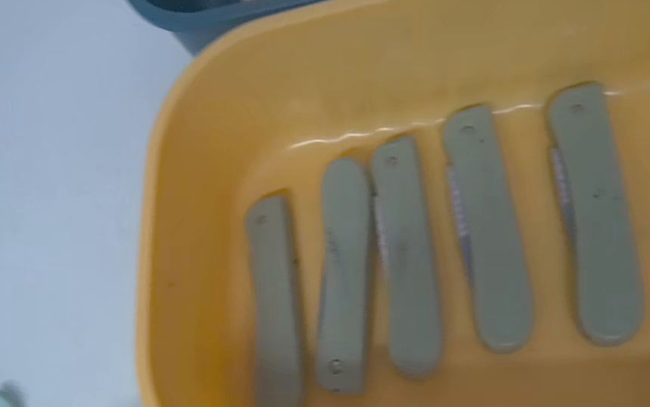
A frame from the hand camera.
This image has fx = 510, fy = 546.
the spot at pixel (257, 207) rearward offset from the spot at pixel (460, 380) = 35 mm
the spot at pixel (595, 187) observed depth = 212 mm
distance camera to the spot at pixel (354, 112) = 241 mm
distance camera to the spot at pixel (514, 7) = 206 mm
